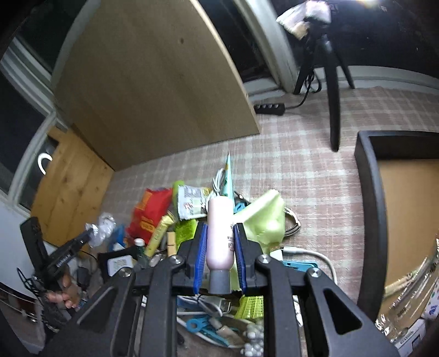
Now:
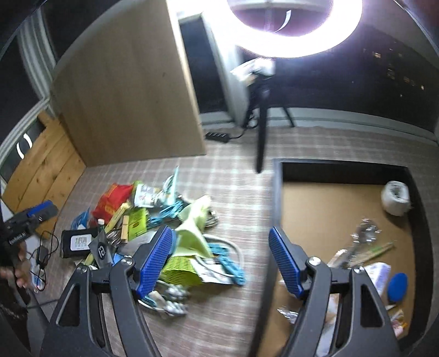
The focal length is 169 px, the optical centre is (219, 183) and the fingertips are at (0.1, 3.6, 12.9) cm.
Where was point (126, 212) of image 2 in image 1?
[169, 228]
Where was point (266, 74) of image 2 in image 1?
[324, 20]
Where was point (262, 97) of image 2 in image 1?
[326, 50]
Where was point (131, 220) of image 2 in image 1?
[179, 239]
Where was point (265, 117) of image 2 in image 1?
[336, 77]
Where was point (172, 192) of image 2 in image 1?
[229, 191]
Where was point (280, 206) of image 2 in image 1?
[383, 196]
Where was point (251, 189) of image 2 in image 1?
[332, 175]
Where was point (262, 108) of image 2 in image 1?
[329, 65]
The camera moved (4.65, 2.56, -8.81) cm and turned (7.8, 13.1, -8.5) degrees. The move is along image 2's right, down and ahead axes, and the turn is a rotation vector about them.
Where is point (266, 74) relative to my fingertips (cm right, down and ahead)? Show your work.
In image 1: (324, 20)
Lens distortion: too large to triangulate
Estimated depth ≈ 24.5 cm
Right of the camera ≈ 8.2 cm
Down from the camera ≈ -19.2 cm
From the fingertips = (right, down, depth) - fingertips = (8.2, -19.2, 24.5) - (0.1, 3.6, 12.9) = (8.1, -22.8, 11.6) cm
Between the fingers? no
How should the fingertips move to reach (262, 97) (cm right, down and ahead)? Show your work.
In image 1: (326, 50)
Lens distortion: too large to triangulate
Estimated depth ≈ 27.3 cm
Right of the camera ≈ 7.8 cm
Down from the camera ≈ -15.7 cm
From the fingertips = (right, down, depth) - fingertips = (7.8, -15.7, 27.3) - (0.1, 3.6, 12.9) = (7.7, -19.3, 14.4) cm
Between the fingers? no
